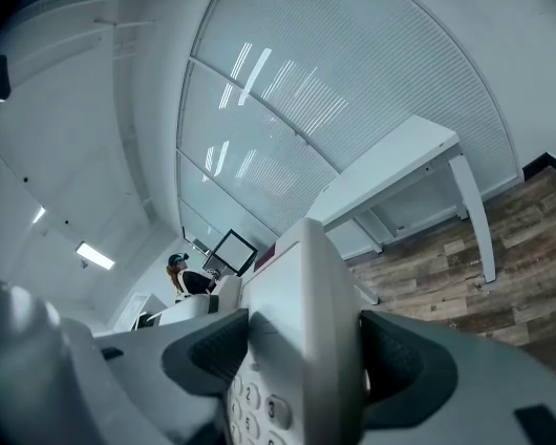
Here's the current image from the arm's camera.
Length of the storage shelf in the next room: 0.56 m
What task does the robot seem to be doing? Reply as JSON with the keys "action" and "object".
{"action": "holding or moving", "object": "device with a number keypad"}
depth check: pixel (360, 236) beyond the telephone located at (300, 276)? Yes or no?
yes
Checking: how far is pixel (241, 176) from my camera right now? No need to be exact. Answer in a sentence.
Seen from the camera, pixel (241, 176) lies at a depth of 1.64 m.
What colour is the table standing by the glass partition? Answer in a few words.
White
Can you tell how far pixel (188, 241) is from the camera? No need to be exact. Tell me briefly.
The distance from the camera to pixel (188, 241) is 4.87 m.
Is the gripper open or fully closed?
The gripper is partly open, with its fingers on either side of an object.
Which lies at a shorter distance from the camera: pixel (204, 327) or pixel (275, 121)? Answer in a sentence.
Pixel (204, 327) and pixel (275, 121) differ in depth, and the closer of them is pixel (204, 327).
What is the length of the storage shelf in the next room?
The storage shelf in the next room is 0.56 m long.
